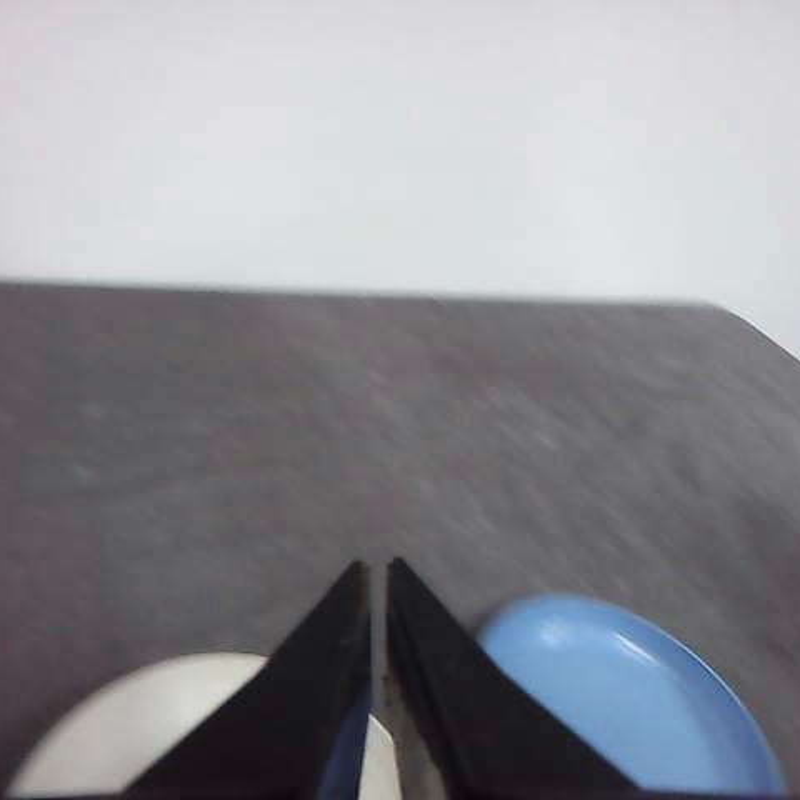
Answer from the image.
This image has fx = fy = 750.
fingertips to the blue plate at (634, 702) (cm): 44.8
